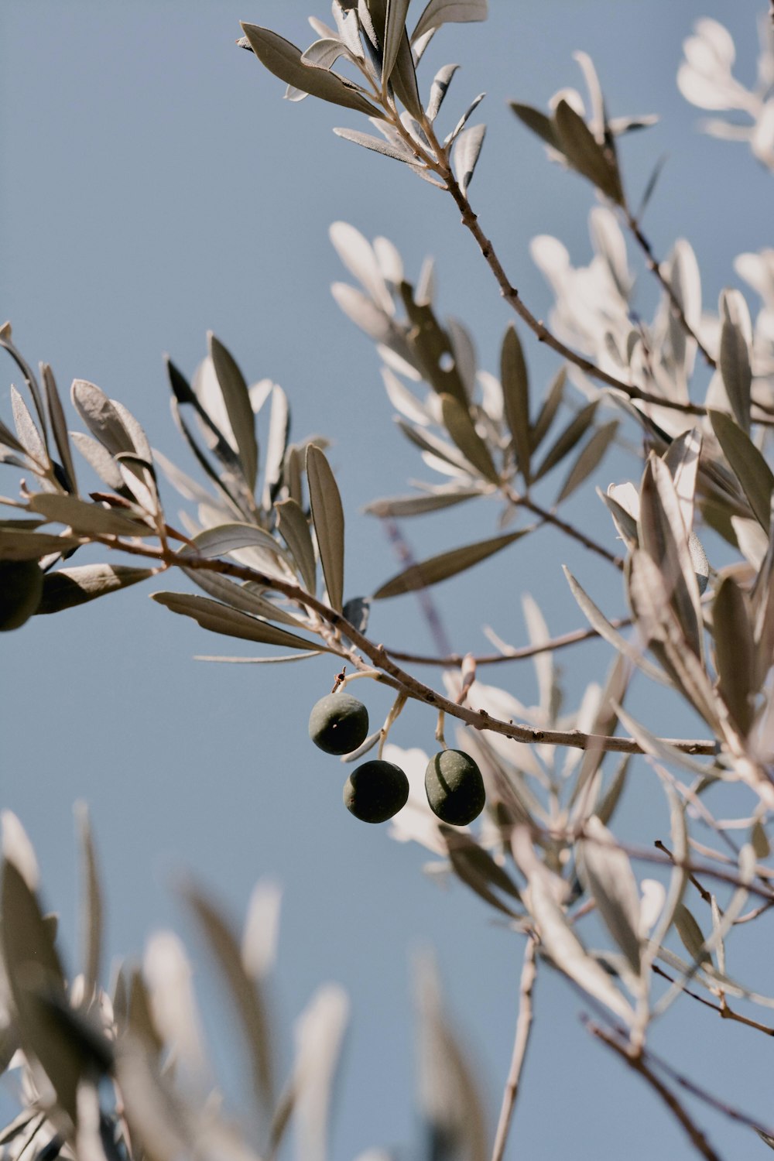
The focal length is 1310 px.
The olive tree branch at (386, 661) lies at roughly 33 centimeters from the camera.
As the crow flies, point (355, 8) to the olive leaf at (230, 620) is 19 centimeters.
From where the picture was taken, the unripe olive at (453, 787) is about 35 centimeters away.
